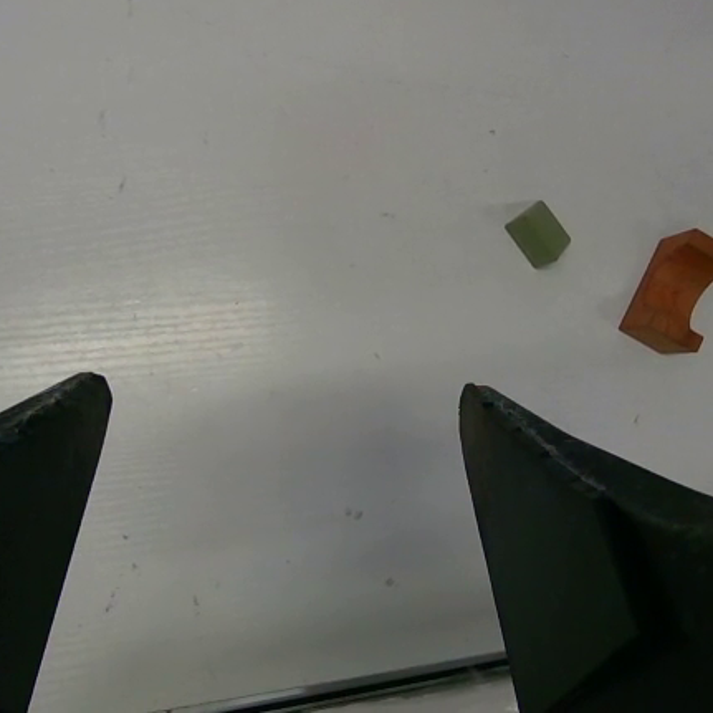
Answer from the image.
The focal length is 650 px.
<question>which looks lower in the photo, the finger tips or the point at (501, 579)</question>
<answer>The point at (501, 579)</answer>
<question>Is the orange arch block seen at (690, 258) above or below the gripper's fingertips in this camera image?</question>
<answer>Above</answer>
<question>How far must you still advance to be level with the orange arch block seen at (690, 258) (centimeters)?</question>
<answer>16.7 cm</answer>
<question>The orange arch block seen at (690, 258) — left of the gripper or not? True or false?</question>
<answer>False</answer>
